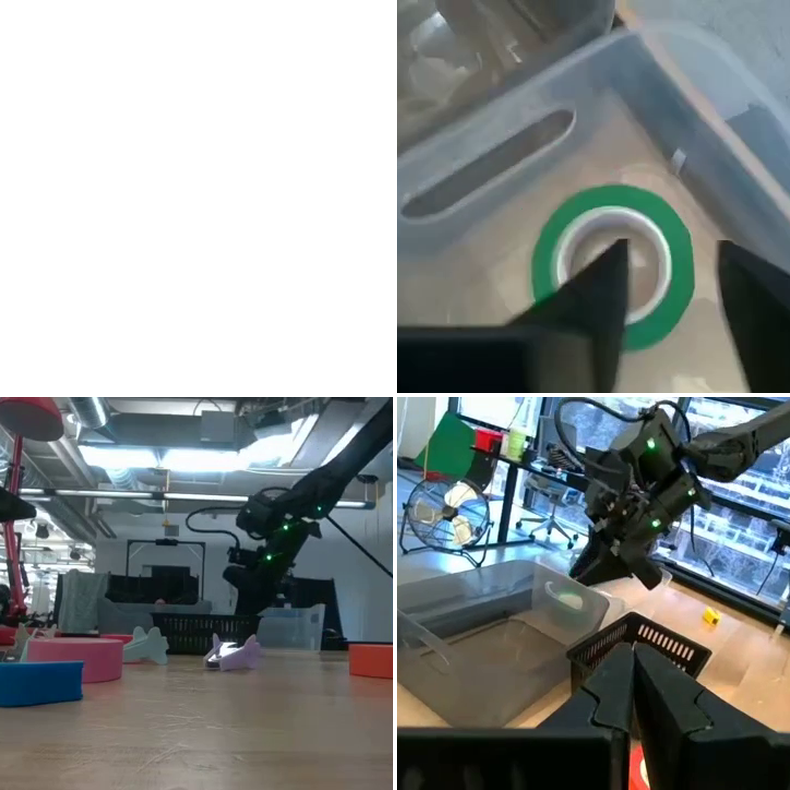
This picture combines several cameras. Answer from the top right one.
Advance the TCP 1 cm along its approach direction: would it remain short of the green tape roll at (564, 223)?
Yes.
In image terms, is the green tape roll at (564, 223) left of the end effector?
Yes.
